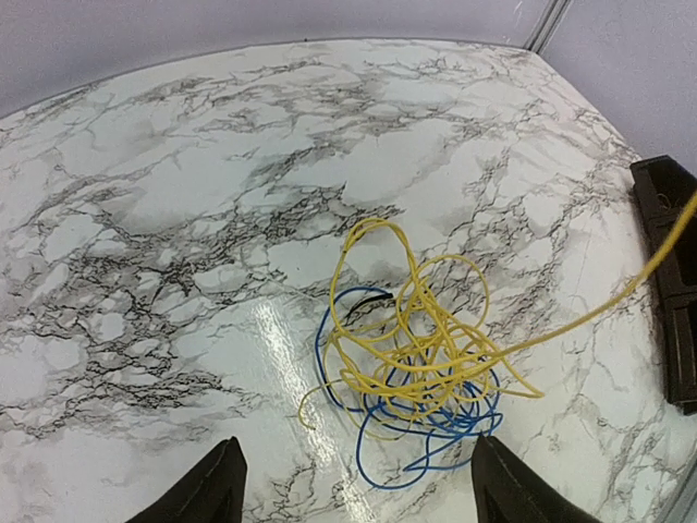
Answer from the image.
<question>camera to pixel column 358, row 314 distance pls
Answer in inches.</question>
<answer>10</answer>
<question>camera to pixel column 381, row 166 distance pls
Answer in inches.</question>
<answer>14</answer>
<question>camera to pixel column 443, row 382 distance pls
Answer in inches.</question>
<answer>9</answer>
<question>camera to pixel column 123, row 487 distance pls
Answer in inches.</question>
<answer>7</answer>
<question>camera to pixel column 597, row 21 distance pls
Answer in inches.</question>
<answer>21</answer>
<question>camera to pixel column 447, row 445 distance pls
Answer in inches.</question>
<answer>9</answer>
